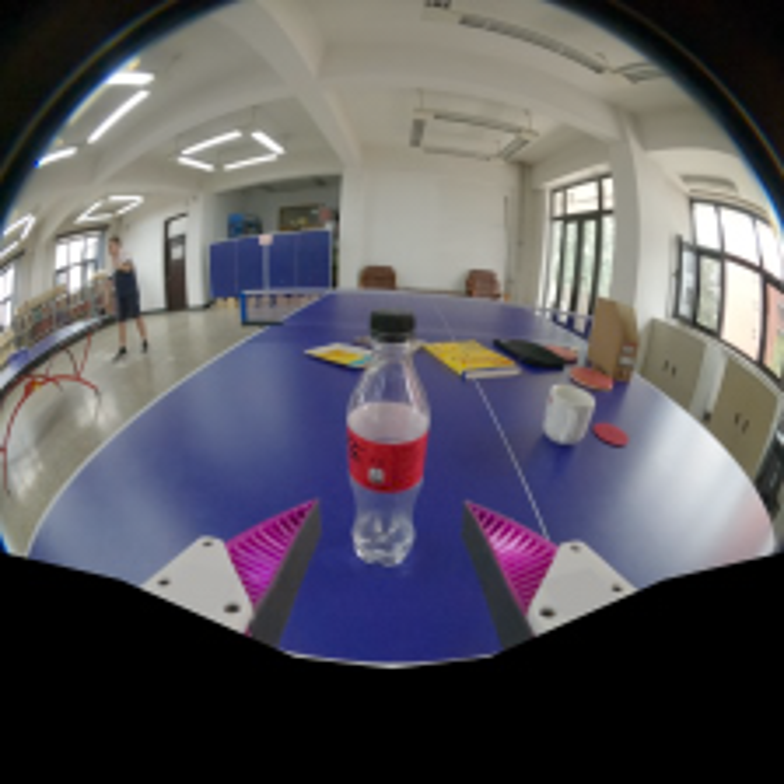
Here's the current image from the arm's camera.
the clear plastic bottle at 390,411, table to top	23cm
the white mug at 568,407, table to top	8cm
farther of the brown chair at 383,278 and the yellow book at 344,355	The brown chair
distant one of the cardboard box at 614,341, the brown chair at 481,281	The brown chair
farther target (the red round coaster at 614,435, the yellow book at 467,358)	The yellow book
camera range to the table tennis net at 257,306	124cm
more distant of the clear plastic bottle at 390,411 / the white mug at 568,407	The white mug
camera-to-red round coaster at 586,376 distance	81cm
